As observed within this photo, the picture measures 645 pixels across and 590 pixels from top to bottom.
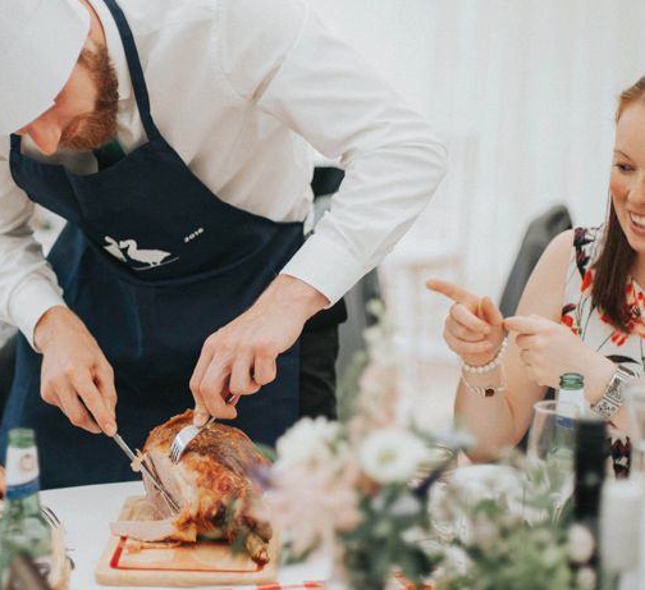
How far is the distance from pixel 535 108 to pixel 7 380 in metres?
4.04

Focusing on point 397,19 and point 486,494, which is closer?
point 486,494

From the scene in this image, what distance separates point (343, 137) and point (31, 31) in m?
0.51

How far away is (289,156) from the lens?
2.08 m

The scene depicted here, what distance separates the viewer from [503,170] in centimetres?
597

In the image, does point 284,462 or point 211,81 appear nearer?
point 284,462

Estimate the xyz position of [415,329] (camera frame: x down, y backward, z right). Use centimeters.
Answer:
(17, -561, 46)

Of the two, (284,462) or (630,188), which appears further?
(630,188)

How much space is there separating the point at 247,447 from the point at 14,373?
92 cm

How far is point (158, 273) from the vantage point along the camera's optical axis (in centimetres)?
205

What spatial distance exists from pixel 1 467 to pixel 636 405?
104 centimetres

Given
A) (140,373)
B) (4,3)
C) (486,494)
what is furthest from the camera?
(140,373)

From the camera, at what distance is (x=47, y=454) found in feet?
6.73

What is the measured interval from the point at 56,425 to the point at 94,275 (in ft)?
0.92

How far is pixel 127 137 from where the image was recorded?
196cm

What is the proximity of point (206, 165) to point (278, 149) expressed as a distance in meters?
0.13

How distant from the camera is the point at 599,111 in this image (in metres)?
5.86

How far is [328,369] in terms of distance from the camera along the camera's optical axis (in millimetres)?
2205

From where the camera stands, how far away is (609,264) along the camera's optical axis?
2108mm

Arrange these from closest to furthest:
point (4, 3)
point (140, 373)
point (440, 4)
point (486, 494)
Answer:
point (486, 494)
point (4, 3)
point (140, 373)
point (440, 4)

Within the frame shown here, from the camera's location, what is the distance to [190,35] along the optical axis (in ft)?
6.15

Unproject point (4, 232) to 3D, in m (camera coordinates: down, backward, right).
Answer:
(-0.12, -2.19, -0.61)

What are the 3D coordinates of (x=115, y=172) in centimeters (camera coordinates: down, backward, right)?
(-20, -190, -34)
